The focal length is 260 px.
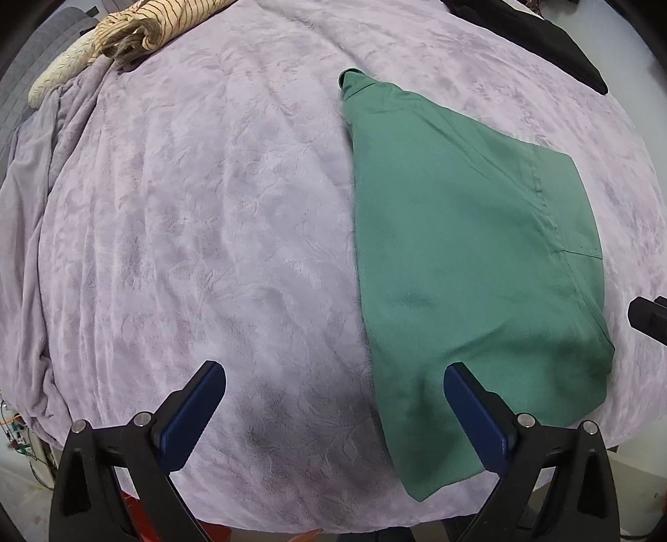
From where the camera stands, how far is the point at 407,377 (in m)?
0.150

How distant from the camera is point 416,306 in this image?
0.521 feet

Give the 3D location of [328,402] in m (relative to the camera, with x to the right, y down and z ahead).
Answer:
(-0.004, 0.102, 0.188)

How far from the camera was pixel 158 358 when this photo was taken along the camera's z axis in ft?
0.658

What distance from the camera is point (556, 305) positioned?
0.156 meters

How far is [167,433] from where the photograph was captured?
0.056 m

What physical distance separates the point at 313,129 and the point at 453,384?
266 millimetres

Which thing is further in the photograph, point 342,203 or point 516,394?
point 342,203

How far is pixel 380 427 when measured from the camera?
0.592 ft

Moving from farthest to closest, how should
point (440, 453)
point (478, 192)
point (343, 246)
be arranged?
point (343, 246)
point (478, 192)
point (440, 453)

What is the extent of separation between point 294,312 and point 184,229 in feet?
0.474

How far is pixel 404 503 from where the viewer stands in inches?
6.25

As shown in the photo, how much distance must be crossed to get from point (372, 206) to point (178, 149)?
0.260m

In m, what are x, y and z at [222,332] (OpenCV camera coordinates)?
(-0.095, 0.051, 0.206)

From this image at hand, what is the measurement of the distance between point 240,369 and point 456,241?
193 mm

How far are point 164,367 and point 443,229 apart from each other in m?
0.263

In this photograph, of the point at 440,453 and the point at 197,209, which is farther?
the point at 197,209

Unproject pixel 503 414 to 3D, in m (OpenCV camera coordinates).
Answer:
(0.058, 0.048, 0.065)

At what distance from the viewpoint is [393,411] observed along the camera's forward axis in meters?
0.149

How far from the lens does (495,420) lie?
64 millimetres

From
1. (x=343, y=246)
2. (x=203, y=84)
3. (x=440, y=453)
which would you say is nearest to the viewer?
(x=440, y=453)

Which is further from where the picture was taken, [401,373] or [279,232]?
[279,232]

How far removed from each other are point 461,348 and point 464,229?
82 mm
